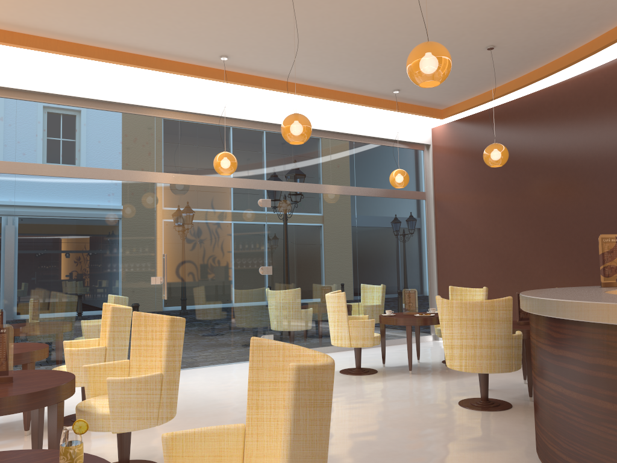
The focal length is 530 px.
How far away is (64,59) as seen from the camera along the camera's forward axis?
6.42 meters

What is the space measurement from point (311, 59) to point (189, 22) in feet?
5.66

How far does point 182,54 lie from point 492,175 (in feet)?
16.4

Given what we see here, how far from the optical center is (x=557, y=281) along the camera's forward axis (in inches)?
291

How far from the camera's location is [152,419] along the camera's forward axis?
327cm

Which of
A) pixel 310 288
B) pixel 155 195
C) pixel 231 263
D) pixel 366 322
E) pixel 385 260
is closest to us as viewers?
pixel 366 322

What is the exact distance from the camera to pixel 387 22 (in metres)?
5.90

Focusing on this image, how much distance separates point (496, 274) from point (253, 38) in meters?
5.09

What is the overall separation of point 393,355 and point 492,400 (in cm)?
294

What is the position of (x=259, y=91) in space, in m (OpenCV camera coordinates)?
(-0.70, -2.02, 7.73)

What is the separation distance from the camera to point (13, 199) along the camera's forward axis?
6.26m

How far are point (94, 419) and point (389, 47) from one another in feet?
17.4

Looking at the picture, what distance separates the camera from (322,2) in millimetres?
5430

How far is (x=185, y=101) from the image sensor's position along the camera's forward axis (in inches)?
289

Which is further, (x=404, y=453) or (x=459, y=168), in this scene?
(x=459, y=168)

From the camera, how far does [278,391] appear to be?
210 centimetres

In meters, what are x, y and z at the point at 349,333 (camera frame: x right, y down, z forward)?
(0.50, 1.23, 6.46)

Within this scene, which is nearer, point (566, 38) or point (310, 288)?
point (566, 38)

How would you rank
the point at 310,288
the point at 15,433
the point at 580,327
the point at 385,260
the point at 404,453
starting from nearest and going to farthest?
the point at 580,327 < the point at 404,453 < the point at 15,433 < the point at 310,288 < the point at 385,260

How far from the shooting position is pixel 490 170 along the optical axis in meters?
8.51

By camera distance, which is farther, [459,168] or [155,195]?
[459,168]

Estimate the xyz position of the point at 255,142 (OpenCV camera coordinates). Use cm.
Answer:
(-79, -132, 793)

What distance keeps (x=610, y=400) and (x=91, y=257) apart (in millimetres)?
5842
